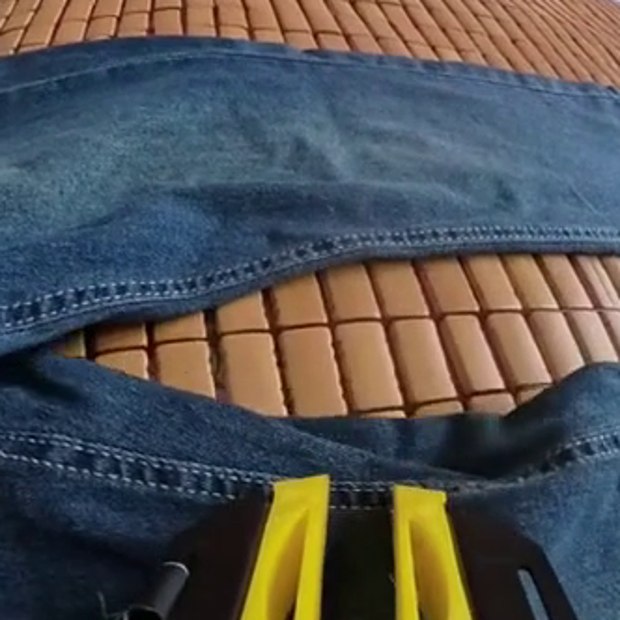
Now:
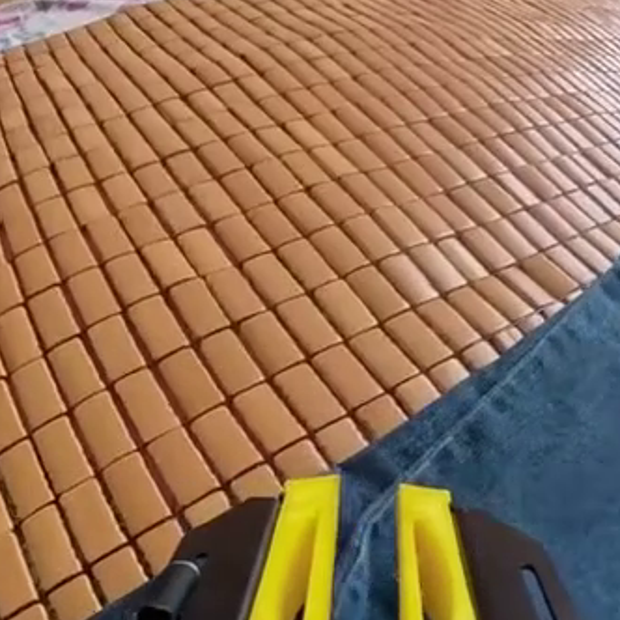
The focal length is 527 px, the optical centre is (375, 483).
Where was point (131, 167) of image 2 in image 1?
[285, 29]
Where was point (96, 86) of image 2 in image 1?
out of view
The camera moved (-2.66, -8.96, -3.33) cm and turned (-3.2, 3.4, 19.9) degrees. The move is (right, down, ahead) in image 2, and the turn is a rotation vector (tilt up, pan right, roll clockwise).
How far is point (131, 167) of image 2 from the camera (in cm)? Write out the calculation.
Match in image 1: (285, 29)
Lens distortion: too large to triangulate
Depth ~ 32.3 cm
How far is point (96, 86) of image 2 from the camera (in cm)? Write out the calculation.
Match in image 1: out of view, so can't triangulate
Depth ~ 35.8 cm
